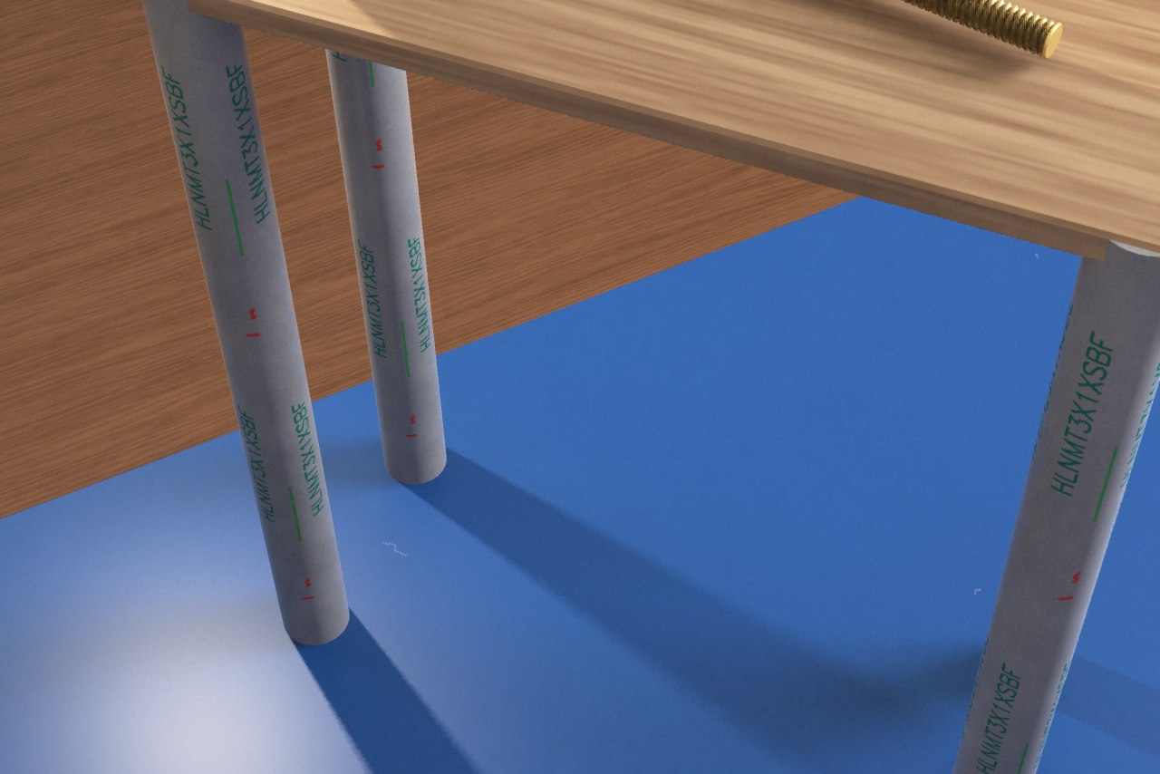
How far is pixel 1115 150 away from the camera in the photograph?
38.3cm

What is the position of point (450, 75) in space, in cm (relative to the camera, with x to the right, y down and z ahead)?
(-2.7, -6.6, 40.9)

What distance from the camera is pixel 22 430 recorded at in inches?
71.38

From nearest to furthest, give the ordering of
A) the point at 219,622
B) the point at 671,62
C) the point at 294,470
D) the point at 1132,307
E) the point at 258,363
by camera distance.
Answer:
the point at 1132,307 → the point at 671,62 → the point at 258,363 → the point at 294,470 → the point at 219,622

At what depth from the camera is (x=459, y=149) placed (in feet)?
6.77

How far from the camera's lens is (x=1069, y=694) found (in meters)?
0.60

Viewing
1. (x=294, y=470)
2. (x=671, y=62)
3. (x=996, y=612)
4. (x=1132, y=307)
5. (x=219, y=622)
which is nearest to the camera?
(x=1132, y=307)

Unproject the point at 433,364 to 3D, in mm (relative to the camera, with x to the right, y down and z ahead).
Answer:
(-47, -7, 623)

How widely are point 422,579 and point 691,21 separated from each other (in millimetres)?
271

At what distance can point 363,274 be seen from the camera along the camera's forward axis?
1.923ft

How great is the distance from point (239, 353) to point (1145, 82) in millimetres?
242

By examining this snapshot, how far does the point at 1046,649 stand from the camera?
0.46 meters

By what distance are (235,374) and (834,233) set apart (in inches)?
11.43

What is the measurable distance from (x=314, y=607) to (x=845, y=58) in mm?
276

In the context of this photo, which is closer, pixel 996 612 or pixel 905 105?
pixel 905 105

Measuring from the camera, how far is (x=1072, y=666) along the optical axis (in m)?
0.60

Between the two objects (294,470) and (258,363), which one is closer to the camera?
(258,363)

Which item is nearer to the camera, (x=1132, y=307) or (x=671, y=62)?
(x=1132, y=307)

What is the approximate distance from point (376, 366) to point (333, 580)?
0.07 m

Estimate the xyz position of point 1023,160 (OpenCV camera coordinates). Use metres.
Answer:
(0.087, -0.044, 0.381)

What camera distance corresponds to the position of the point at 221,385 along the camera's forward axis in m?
1.85

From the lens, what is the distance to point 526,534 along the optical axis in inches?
25.29

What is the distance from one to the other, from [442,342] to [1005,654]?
143.2cm
